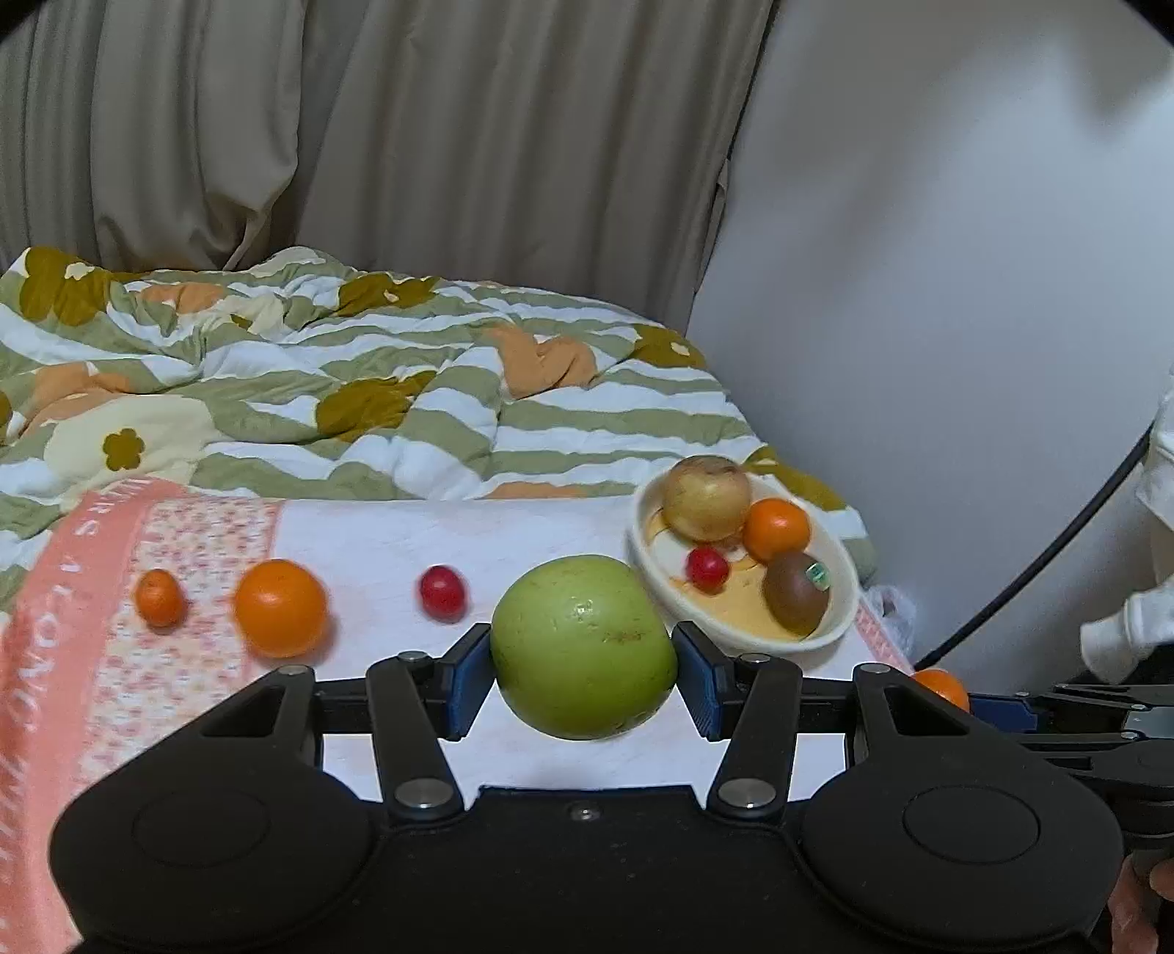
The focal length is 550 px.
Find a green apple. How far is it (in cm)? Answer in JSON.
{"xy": [585, 660], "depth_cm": 12.3}
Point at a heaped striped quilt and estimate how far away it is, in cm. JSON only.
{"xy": [295, 376], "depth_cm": 76.1}
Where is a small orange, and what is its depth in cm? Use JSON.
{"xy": [279, 601], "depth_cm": 26.0}
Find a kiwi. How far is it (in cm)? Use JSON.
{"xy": [797, 588], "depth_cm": 38.1}
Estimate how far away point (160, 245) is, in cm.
90.3
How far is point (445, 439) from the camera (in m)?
0.70
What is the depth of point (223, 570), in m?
0.31
